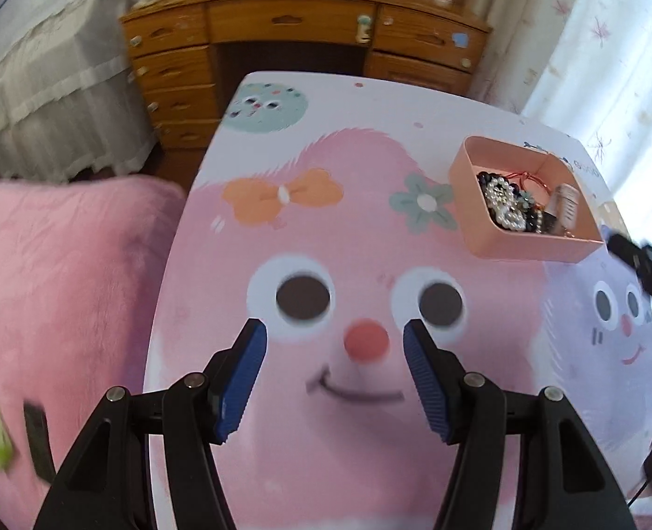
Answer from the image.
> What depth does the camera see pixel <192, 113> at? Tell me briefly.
Looking through the camera, pixel <192, 113> is about 89.3 cm away.
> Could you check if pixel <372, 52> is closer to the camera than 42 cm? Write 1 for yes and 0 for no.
0
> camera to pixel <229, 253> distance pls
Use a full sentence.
From where the picture was taken, pixel <229, 253> is about 23.3 cm away.
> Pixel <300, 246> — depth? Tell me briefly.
The range from the camera to pixel <300, 246> is 24.0 cm.
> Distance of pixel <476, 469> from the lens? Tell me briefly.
The camera's distance to pixel <476, 469> comes out to 4.4 cm.
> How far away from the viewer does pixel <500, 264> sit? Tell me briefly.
By my estimate, pixel <500, 264> is 24.3 cm from the camera.
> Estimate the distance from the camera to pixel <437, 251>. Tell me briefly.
The photo places pixel <437, 251> at a depth of 24.6 cm.
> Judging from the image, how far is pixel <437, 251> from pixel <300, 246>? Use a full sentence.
The segment joining pixel <437, 251> and pixel <300, 246> has a length of 12.3 cm.
